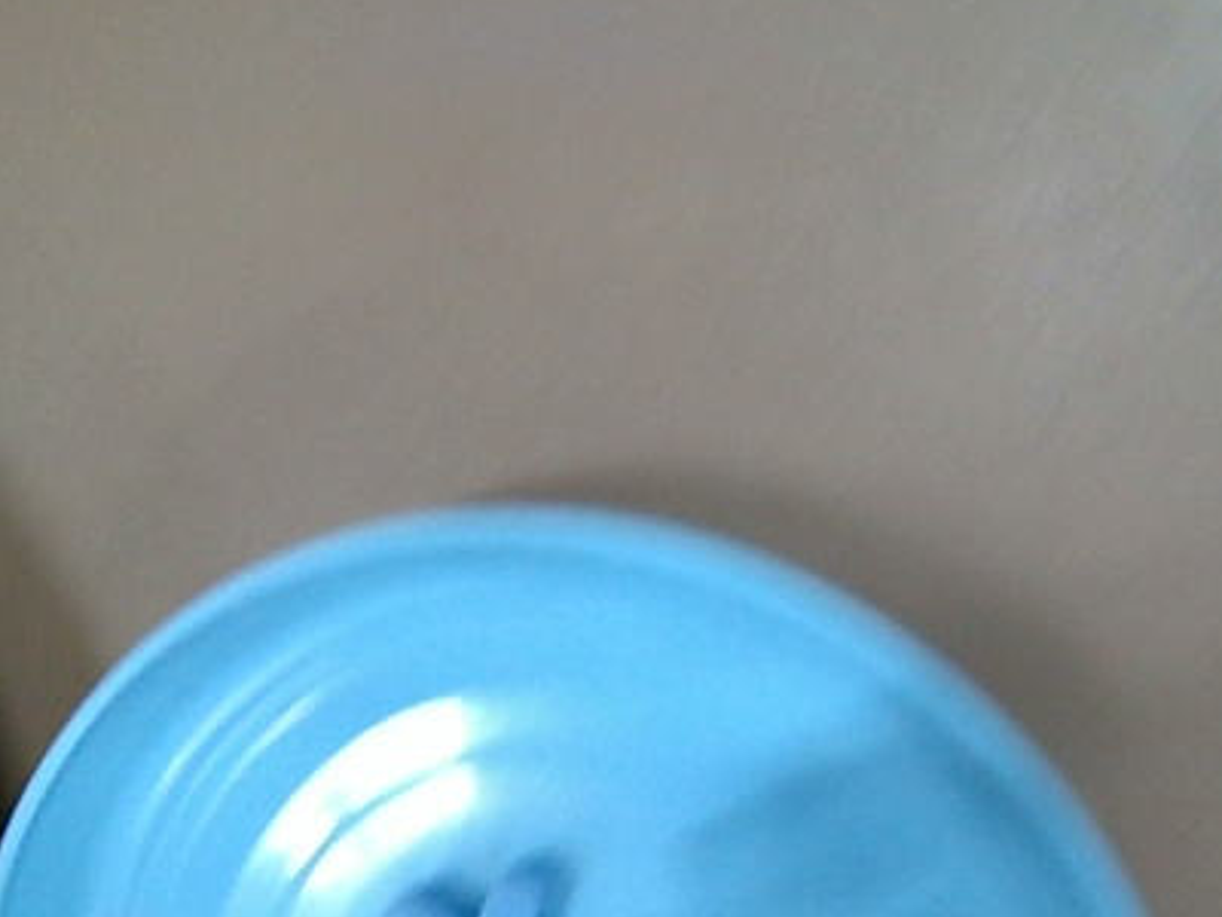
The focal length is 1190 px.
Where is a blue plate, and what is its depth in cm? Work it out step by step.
Pixel: (420, 707)
Opposite edges: (0, 854), (1115, 865)
Span in pixels = sqrt((1115 - 0)^2 + (865 - 854)^2) = 1115 px
True span ≈ 18.3 cm
Depth = focal length * true span / span in pixels = 1190 * 18.3 / 1115 = 19.5 cm
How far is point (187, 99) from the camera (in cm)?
20.9
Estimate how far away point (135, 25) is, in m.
0.209
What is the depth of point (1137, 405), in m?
0.187
